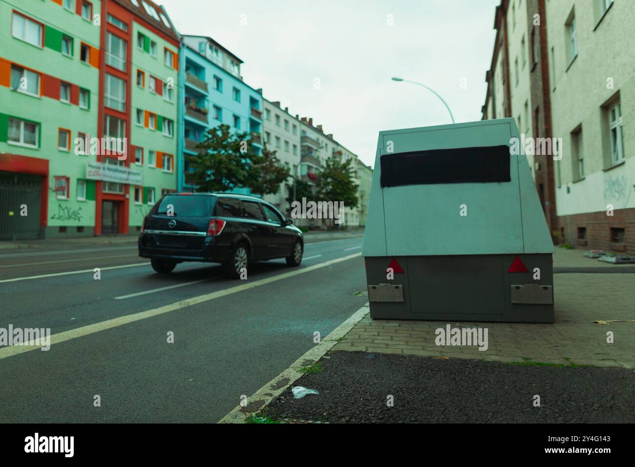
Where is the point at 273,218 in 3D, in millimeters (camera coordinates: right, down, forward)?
(-1034, -352, 11531)

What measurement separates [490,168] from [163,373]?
3716mm

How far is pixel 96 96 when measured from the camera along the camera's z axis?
3095cm

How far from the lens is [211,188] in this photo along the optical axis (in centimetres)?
3694

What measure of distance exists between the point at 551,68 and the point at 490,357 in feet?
59.7

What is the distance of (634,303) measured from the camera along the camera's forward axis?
6.09m

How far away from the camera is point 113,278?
29.9 feet

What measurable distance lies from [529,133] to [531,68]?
3.23m

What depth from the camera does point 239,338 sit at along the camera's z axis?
491 centimetres

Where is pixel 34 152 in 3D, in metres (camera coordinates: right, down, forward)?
(-15.22, -4.35, 26.22)

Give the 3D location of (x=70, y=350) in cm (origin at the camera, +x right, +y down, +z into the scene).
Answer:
(-220, 104, 434)

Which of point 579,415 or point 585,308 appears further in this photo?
point 585,308

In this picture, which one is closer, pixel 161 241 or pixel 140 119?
pixel 161 241

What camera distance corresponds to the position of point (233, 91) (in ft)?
166

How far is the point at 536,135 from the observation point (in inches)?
835

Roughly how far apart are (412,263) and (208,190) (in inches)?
1303

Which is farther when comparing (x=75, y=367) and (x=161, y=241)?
(x=161, y=241)

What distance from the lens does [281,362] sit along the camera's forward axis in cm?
407

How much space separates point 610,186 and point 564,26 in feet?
22.4

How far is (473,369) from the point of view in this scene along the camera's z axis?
11.8 ft

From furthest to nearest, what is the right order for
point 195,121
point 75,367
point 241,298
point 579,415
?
point 195,121, point 241,298, point 75,367, point 579,415

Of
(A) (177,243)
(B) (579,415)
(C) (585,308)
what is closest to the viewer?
(B) (579,415)

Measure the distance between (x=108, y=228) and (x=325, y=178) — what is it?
3692cm
